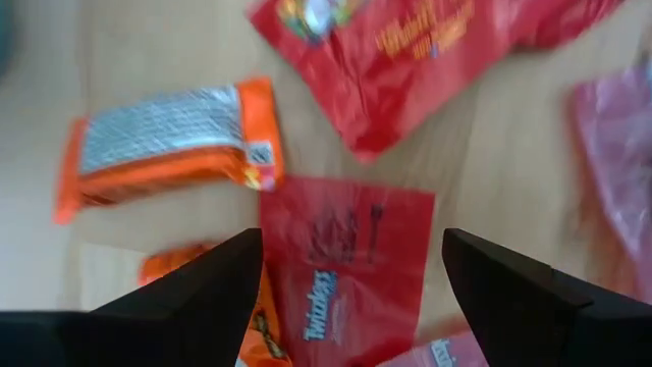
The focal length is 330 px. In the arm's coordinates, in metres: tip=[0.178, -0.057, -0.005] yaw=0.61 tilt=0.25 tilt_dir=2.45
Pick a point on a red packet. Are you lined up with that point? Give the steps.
Red packet: pixel (347, 228)
Where the gripper would land: (359, 241)
Error right in the image ≈ -0.004 m
Error up in the image ≈ 0.004 m
Image right, in the arm's axes = (cos(yaw), sin(yaw)) = (cos(0.61), sin(0.61)) = (0.820, 0.573)
Image up, in the arm's axes = (-sin(yaw), cos(yaw)) = (-0.573, 0.820)
Move = error right × image right + error up × image up = -0.004 × (0.820, 0.573) + 0.004 × (-0.573, 0.820) = (-0.006, 0.001) m
Goal = tip + move = (0.178, -0.057) + (-0.006, 0.001) = (0.172, -0.056) m
Distance to move = √((-0.006)² + 0.001²) = 0.006 m
Lined up (within 0.02 m)? 0.006 < 0.02, so yes
